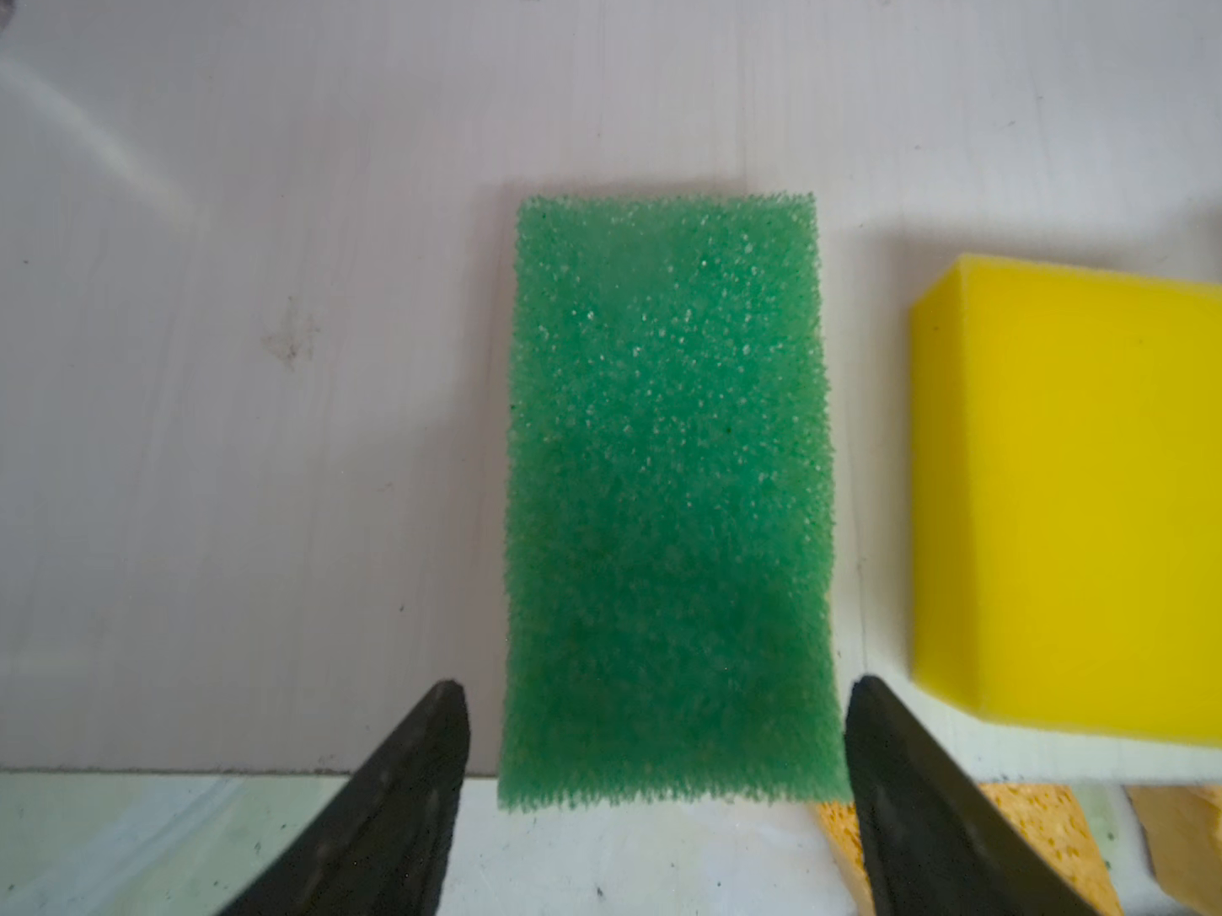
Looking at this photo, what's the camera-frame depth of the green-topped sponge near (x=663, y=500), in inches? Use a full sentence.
The camera is separated from the green-topped sponge near (x=663, y=500) by 4.5 inches.
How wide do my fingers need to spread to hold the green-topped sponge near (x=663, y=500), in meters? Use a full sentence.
The span of the green-topped sponge near (x=663, y=500) from edge to edge is 0.065 meters.
